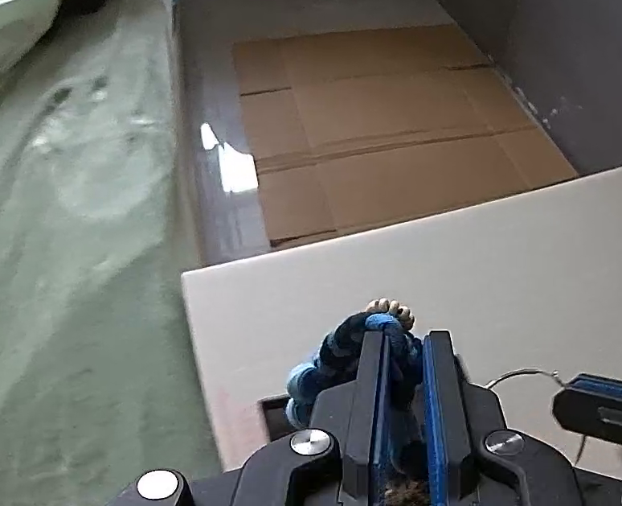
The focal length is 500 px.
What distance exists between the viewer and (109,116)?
447 millimetres

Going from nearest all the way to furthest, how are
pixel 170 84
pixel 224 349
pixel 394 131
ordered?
pixel 224 349 → pixel 170 84 → pixel 394 131

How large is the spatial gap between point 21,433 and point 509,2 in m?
1.279

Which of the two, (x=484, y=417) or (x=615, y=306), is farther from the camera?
(x=615, y=306)

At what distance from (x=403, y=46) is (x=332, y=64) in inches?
8.80

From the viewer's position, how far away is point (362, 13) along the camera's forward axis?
1.375 meters

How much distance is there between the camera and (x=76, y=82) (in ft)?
1.562

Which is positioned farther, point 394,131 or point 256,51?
point 256,51

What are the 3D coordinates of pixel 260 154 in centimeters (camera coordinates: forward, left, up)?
(102.8, 10.9, 20.3)

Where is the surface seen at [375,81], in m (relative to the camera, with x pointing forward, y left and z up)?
(1.174, -0.153, 0.425)

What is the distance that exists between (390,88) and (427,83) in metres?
0.101

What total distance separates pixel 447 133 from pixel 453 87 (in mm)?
187

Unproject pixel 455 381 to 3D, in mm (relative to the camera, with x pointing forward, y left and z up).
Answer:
(96, -29, -27)

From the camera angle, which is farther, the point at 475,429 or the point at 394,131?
the point at 394,131

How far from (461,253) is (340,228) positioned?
1.892 ft

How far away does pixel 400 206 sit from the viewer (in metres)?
0.940

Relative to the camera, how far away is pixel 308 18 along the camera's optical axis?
4.441 ft

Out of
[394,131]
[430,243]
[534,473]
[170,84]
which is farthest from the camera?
[394,131]

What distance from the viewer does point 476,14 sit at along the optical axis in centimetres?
122.6

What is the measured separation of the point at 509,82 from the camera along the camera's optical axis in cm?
115.5

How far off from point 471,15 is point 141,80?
3.653 ft

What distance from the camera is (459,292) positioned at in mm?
326

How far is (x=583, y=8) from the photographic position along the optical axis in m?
0.813
